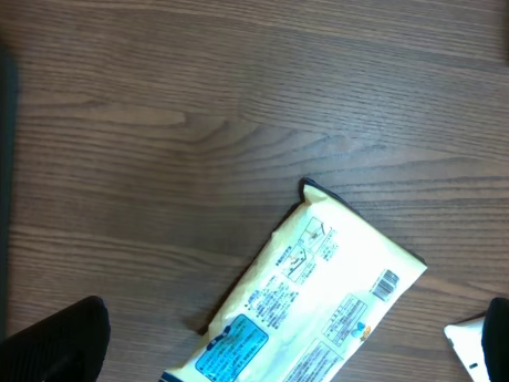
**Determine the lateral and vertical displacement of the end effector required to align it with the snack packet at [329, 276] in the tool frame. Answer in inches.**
It's 1.4in to the right and 5.3in down.

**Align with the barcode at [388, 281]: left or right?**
Going by the photo, right.

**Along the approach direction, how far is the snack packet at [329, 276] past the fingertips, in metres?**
Looks like 0.182m.

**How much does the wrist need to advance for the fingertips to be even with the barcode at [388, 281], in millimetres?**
About 173mm.

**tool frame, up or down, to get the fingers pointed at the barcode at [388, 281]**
Move the gripper down.

